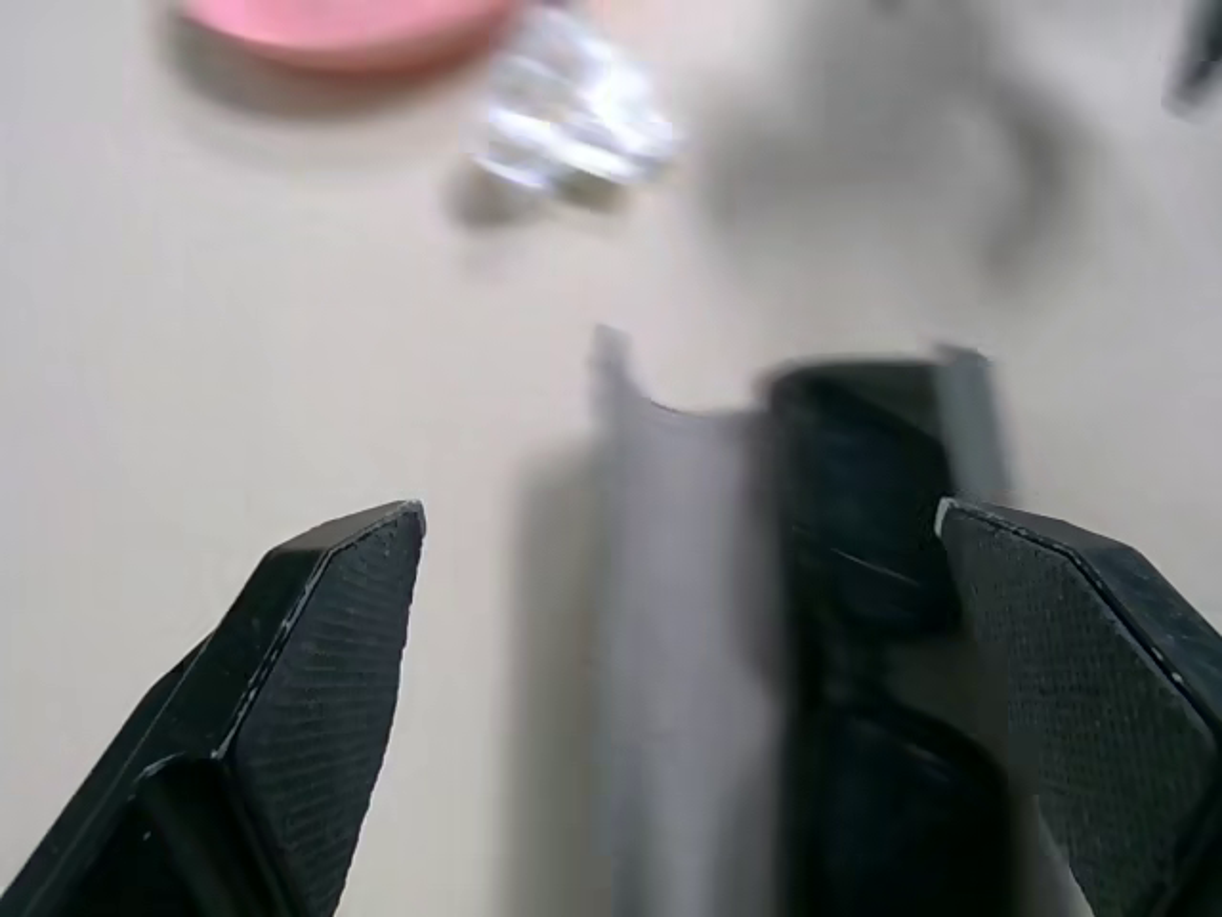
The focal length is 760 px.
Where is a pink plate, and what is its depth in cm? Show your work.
Location: (298, 29)
Opposite edges: (224, 36), (495, 36)
Apparent span = 495 - 224 = 271 px
Physical span ~ 9.9 cm
Distance from the camera = focal length * physical span / apparent span = 760 * 9.9 / 271 = 27.8 cm
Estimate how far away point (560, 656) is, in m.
0.185
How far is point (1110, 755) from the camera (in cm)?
6.7
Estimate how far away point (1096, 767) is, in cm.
6.9
